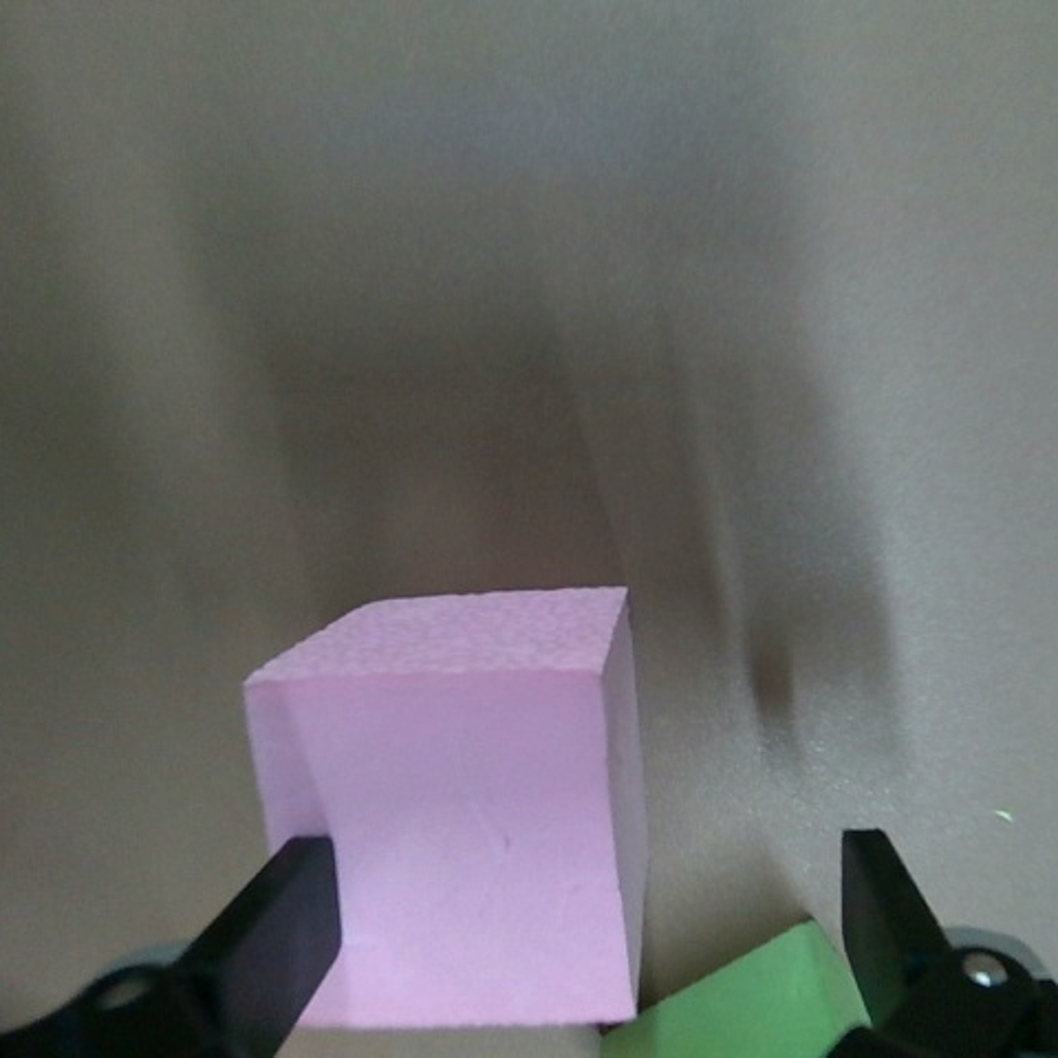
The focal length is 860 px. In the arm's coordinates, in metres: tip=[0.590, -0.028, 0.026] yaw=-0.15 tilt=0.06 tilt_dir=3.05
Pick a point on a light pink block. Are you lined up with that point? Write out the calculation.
Light pink block: at (466, 805)
Going straight down, the gripper lands at: (592, 843)
Gap right in the picture ≈ -0.016 m
Gap up in the picture ≈ 0.021 m
Picture right, in the arm's axes = (cos(yaw), sin(yaw)) = (cos(-0.15), sin(-0.15)) = (0.989, -0.149)
Picture up, in the arm's axes = (-sin(yaw), cos(yaw)) = (0.149, 0.989)
Move = gap right · picture right + gap up · picture up = -0.016 · (0.989, -0.149) + 0.021 · (0.149, 0.989) = (-0.013, 0.023) m
New position = tip + move = (0.590, -0.028) + (-0.013, 0.023) = (0.577, -0.005) m
Length of the move = √((-0.013)² + 0.023²) = 0.026 m
Lined up (within 0.02 m)? 0.026 ≥ 0.02, so no
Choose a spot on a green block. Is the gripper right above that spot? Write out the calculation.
Green block: at (741, 997)
Going straight down, the gripper lands at: (592, 843)
Gap right in the picture ≈ 0.030 m
Gap up in the picture ≈ -0.046 m
Picture right, in the arm's axes = (cos(yaw), sin(yaw)) = (cos(-0.15), sin(-0.15)) = (0.989, -0.149)
Picture up, in the arm's axes = (-sin(yaw), cos(yaw)) = (0.149, 0.989)
Move = gap right · picture right + gap up · picture up = 0.030 · (0.989, -0.149) + (-0.046) · (0.149, 0.989) = (0.023, -0.050) m
New position = tip + move = (0.590, -0.028) + (0.023, -0.050) = (0.613, -0.078) m
Length of the move = √(0.023² + (-0.050)²) = 0.055 m
Lined up (within 0.02 m)? 0.055 ≥ 0.02, so no
